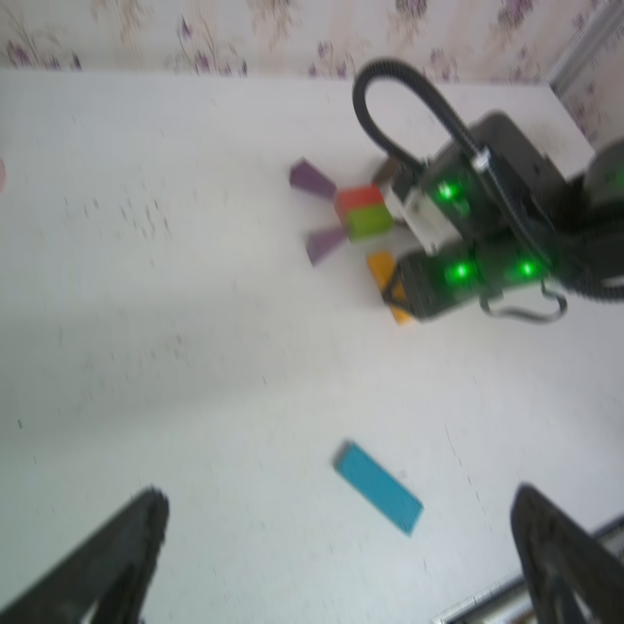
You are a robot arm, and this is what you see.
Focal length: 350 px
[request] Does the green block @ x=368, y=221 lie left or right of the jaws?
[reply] right
